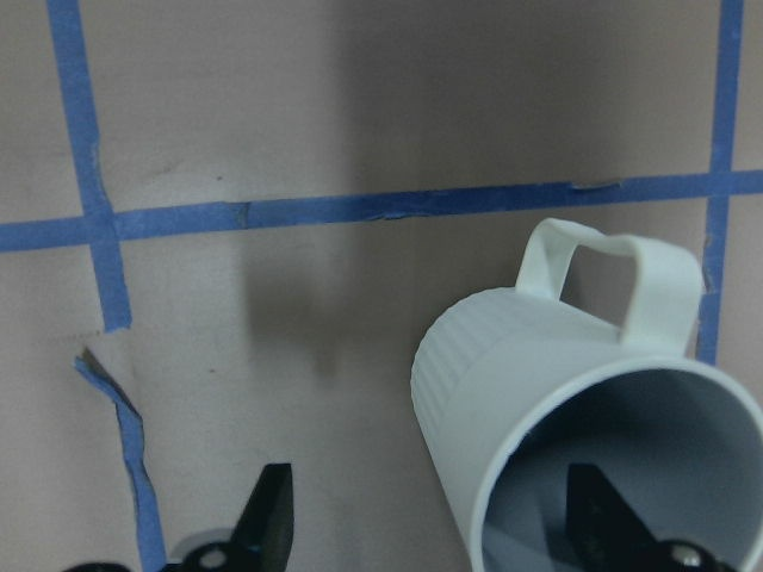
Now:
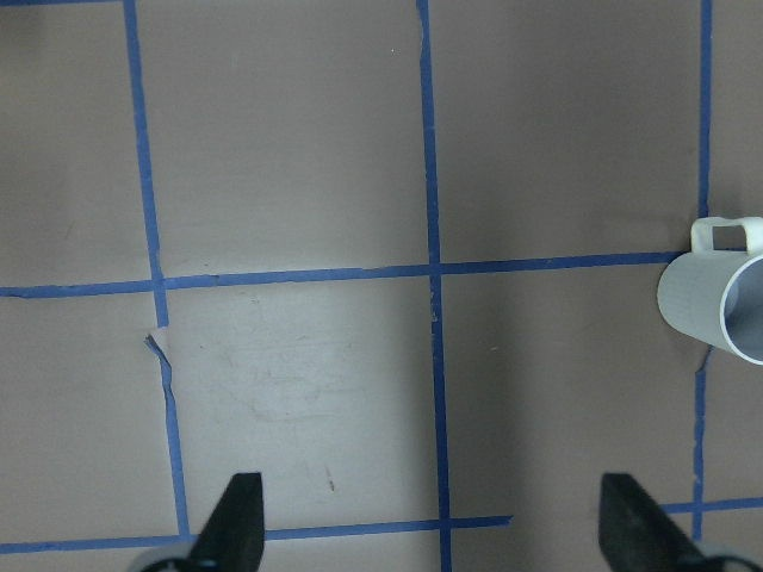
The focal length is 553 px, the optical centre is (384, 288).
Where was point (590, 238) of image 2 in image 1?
out of view
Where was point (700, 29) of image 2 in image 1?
out of view
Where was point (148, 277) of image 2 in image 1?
[74, 210]
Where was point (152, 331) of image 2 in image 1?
[91, 341]
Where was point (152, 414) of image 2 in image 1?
[103, 523]
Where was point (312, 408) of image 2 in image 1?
hidden
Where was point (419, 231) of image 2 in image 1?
[696, 101]
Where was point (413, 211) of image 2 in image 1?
[688, 54]
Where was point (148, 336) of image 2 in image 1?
[83, 353]
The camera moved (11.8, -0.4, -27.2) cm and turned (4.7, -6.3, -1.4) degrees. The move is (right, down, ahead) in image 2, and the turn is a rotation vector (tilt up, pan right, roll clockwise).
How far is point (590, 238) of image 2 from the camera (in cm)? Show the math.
Match in image 1: out of view, so can't triangulate
Depth by eye: about 48.6 cm
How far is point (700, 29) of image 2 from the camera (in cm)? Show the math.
Match in image 1: out of view, so can't triangulate
Depth by eye: about 46.6 cm
